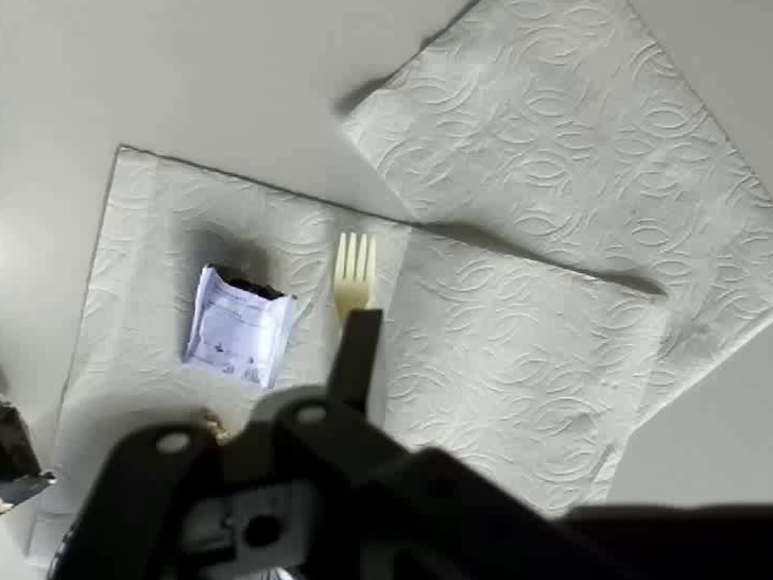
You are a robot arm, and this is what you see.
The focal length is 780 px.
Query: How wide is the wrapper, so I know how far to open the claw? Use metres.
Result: 0.058 metres
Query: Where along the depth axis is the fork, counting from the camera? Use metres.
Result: 0.484 metres
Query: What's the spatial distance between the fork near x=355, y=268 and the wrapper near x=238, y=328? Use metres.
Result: 0.079 metres
